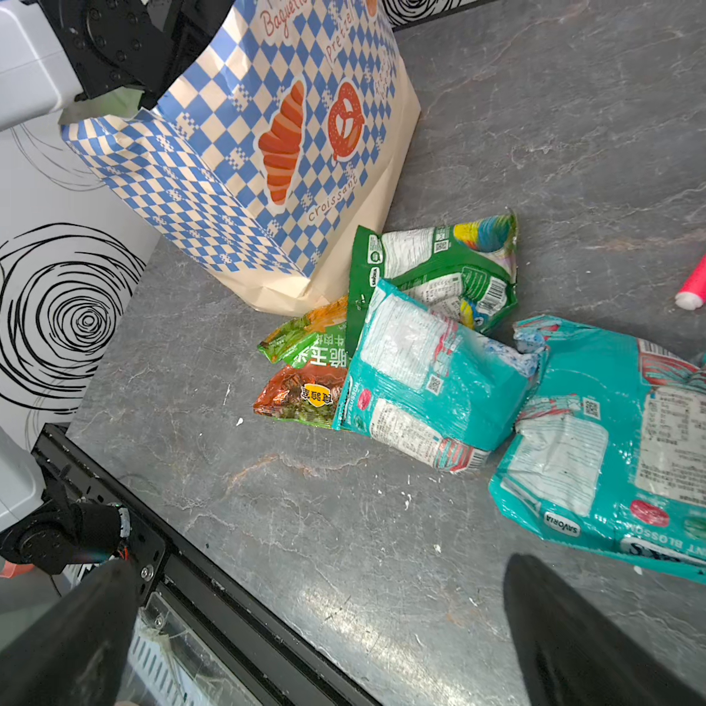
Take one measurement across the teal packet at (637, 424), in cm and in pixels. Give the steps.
Physical size ≈ 12.8 cm
Opposite edges: (614, 557), (652, 343)
Apparent size = sqrt((652 - 614)^2 + (557 - 343)^2) = 217 px
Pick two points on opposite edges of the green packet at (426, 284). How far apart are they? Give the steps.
Physical size ≈ 14.4 cm
Opposite edges: (348, 291), (514, 277)
Apparent size = sqrt((514 - 348)^2 + (291 - 277)^2) = 167 px
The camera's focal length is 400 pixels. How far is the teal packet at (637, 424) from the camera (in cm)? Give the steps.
Distance = focal length * physical size / apparent size = 400 * 12.8 / 217 = 23.6 cm
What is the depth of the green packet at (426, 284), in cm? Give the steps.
Distance = focal length * physical size / apparent size = 400 * 14.4 / 167 = 34.5 cm
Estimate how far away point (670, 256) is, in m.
0.300
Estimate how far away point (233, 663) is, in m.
0.365
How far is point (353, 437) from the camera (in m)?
0.385
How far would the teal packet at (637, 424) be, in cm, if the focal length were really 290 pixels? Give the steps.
Distance = focal length * physical size / apparent size = 290 * 12.8 / 217 = 17.1 cm
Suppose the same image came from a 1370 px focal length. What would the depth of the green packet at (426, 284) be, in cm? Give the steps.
Distance = focal length * physical size / apparent size = 1370 * 14.4 / 167 = 118.1 cm
